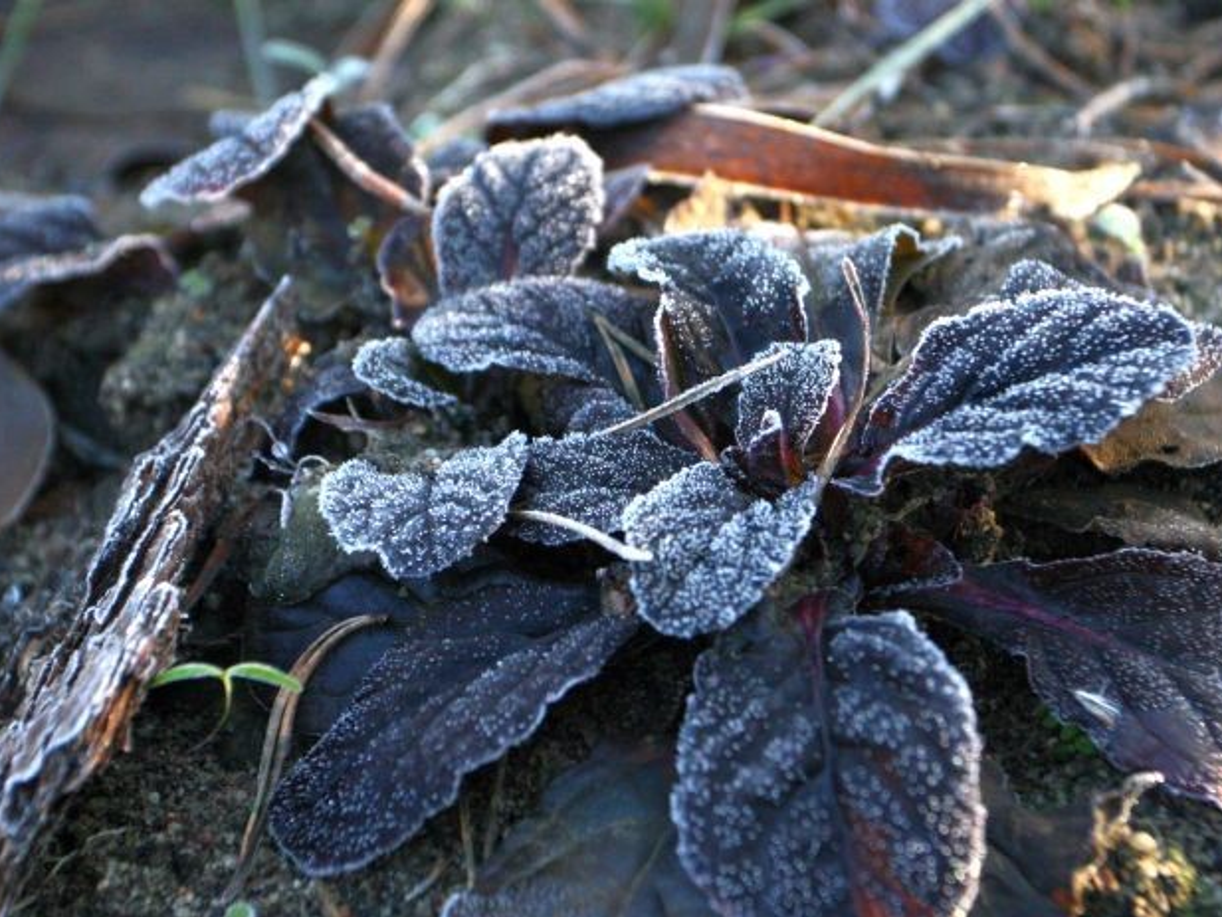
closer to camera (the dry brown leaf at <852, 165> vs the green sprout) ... the green sprout
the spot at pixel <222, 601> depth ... 10.8 inches
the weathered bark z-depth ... 9.7 inches
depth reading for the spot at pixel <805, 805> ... 8.9 inches
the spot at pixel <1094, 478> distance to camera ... 10.7 inches
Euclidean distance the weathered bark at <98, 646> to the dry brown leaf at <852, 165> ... 5.4 inches
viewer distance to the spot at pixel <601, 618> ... 9.8 inches
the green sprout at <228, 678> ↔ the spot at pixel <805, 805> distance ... 2.9 inches
